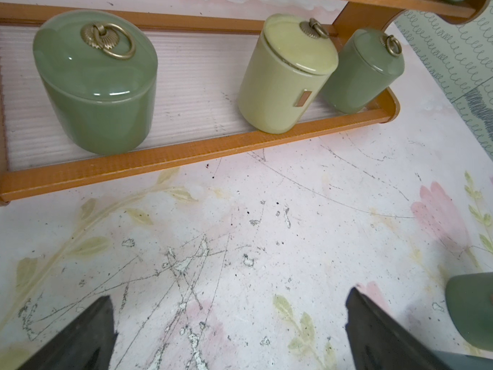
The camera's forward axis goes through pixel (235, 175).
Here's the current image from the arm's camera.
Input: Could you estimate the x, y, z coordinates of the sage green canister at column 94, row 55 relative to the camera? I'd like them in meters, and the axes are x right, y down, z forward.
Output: -0.084, -0.067, 0.148
